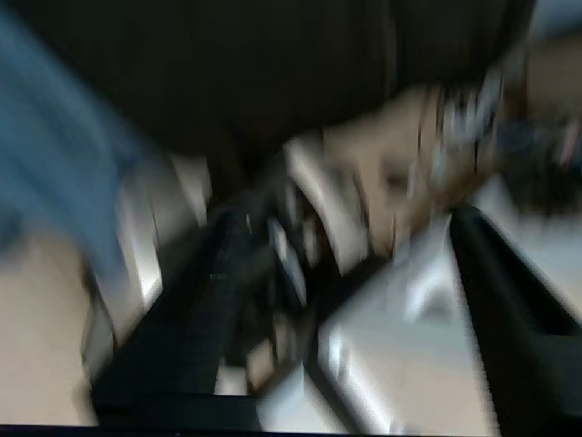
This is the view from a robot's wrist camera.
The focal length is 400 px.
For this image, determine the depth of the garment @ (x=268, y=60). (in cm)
25.3 cm
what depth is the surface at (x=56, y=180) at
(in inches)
8.2 in
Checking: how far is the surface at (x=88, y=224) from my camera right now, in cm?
23.6 cm
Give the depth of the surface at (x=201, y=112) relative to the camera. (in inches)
9.5 in
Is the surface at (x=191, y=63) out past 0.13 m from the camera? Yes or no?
yes
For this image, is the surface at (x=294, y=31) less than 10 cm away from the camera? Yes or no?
no
